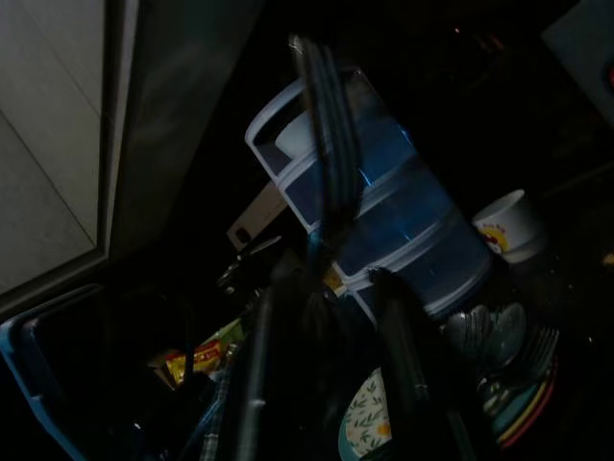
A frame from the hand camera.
For this image, is the point at 52,202 less than 20 inches away from the camera? Yes or no?
No
Give me the depth of the point at 409,328.
3.1 inches
With the point at 405,379 as zero, what's the depth of the point at 30,133?
31.1 inches
What's the range from the camera to the point at 381,193?
22.2 inches
The point at 39,164 is how far from the camera?
37.5 inches
Find the distance between the point at 453,290 and the camera.
22.0 inches
